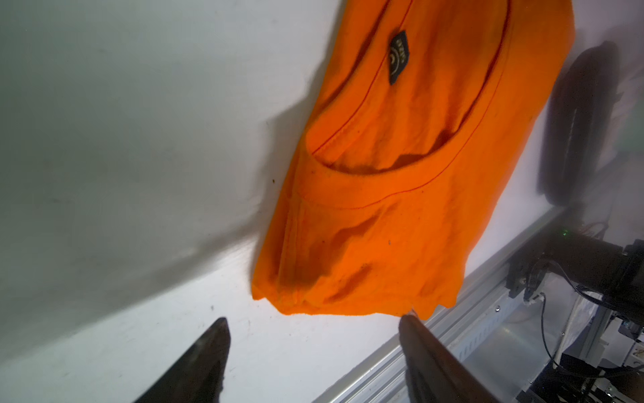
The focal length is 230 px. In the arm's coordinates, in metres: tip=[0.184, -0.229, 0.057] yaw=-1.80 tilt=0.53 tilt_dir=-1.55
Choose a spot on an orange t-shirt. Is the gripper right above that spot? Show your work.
Orange t-shirt: at (401, 192)
Spot straight below the gripper: (290, 284)
Offset right in the image ≈ 0.073 m
Offset up in the image ≈ 0.036 m
Image right, in the arm's axes = (cos(yaw), sin(yaw)) = (cos(-1.80), sin(-1.80)) = (-0.227, -0.974)
Image up, in the arm's axes = (-sin(yaw), cos(yaw)) = (0.974, -0.227)
Move = offset right · image right + offset up · image up = 0.073 · (-0.227, -0.974) + 0.036 · (0.974, -0.227) = (0.018, -0.079) m
Target = tip + move = (0.184, -0.229) + (0.018, -0.079) = (0.202, -0.308) m
Length of the move = √(0.018² + (-0.079)²) = 0.081 m
Lined up (within 0.02 m)? 0.081 ≥ 0.02, so no
